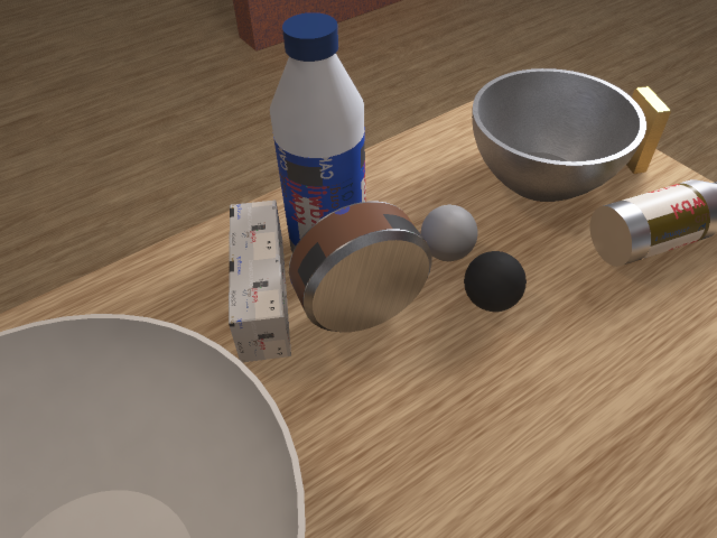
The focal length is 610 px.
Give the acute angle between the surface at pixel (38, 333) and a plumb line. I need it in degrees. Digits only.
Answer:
17
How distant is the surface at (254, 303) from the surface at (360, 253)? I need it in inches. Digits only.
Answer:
3
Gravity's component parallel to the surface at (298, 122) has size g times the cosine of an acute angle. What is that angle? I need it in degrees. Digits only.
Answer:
25
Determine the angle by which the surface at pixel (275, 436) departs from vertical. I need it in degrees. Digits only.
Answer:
20
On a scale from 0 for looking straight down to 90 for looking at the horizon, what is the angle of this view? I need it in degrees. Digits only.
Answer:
42
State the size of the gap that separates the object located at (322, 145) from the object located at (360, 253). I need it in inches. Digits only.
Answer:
1
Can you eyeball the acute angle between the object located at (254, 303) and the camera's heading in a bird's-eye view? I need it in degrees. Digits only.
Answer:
6
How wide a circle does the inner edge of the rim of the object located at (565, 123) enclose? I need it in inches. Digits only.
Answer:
5
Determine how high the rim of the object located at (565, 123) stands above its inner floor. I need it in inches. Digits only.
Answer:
2
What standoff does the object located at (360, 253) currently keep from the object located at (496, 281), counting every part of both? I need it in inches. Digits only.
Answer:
1
